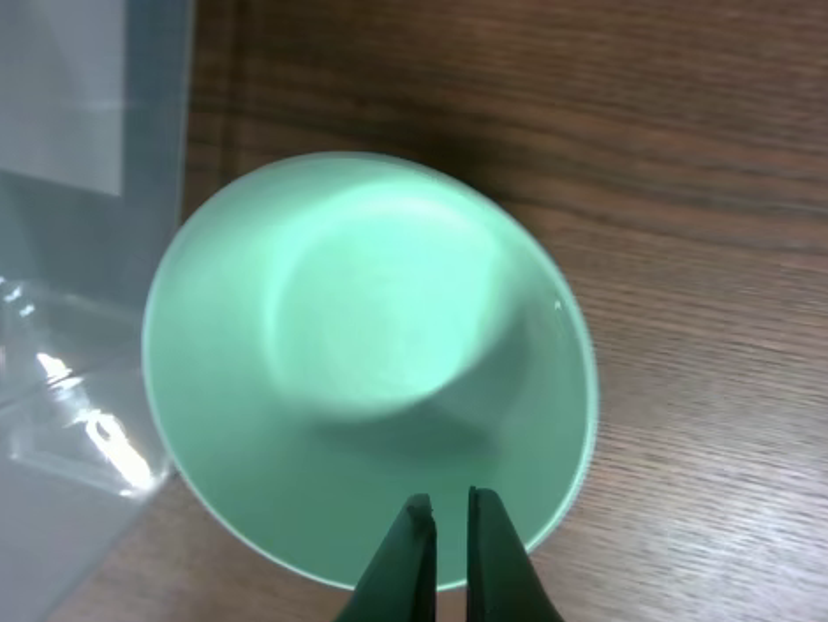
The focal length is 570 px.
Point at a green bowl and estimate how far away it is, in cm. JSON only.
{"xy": [369, 360], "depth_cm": 19.3}
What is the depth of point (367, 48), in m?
0.167
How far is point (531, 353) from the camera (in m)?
0.176
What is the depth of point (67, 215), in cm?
19.8
